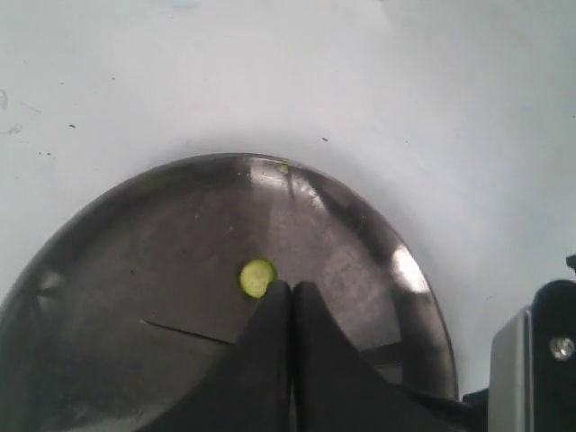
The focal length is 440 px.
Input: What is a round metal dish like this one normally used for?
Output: Holding or serving food.
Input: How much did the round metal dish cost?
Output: The photo can't show its price.
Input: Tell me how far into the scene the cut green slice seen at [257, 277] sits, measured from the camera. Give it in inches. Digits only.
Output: 10.3
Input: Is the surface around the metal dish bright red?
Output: No, it's whitish.
